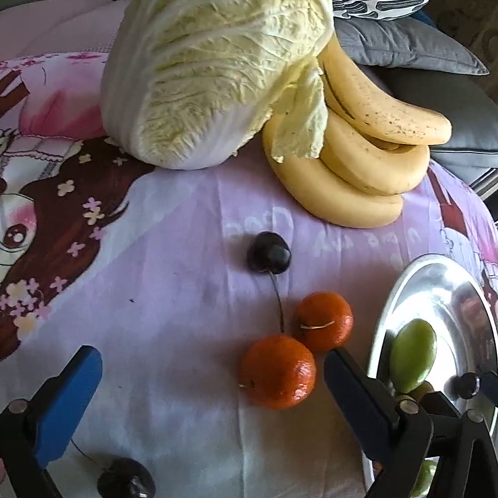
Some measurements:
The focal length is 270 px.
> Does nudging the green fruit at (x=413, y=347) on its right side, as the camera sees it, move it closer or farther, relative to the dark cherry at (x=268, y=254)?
closer
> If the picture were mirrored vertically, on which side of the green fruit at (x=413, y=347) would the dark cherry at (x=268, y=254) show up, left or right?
left
